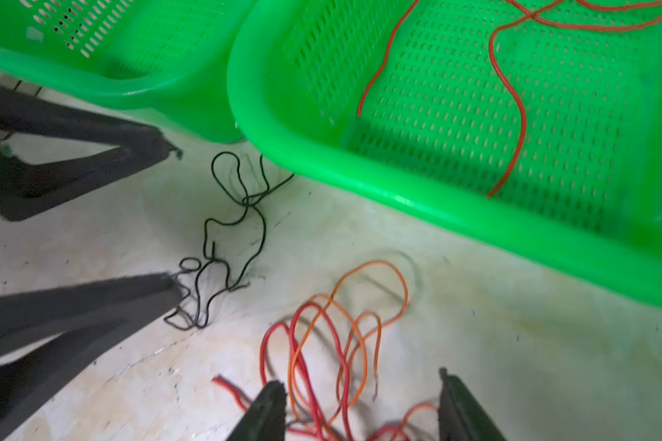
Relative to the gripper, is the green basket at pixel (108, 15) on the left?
yep
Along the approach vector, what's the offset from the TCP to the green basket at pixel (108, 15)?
32.1 centimetres in the pointing direction.
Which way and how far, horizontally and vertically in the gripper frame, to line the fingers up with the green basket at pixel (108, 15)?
Go 25.0 centimetres to the left and 10.9 centimetres up.
